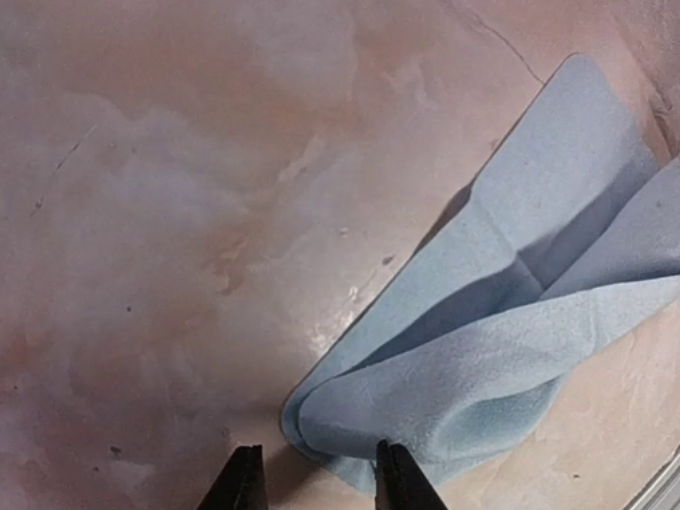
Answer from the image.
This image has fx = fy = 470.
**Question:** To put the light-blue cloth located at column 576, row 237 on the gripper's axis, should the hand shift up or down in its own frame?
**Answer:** Up.

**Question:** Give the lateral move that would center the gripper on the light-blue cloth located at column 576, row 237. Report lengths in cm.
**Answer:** 7.4 centimetres to the right.

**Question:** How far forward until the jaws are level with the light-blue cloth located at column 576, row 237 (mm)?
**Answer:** ~45 millimetres.

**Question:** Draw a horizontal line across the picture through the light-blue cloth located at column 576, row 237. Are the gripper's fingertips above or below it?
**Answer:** Below.

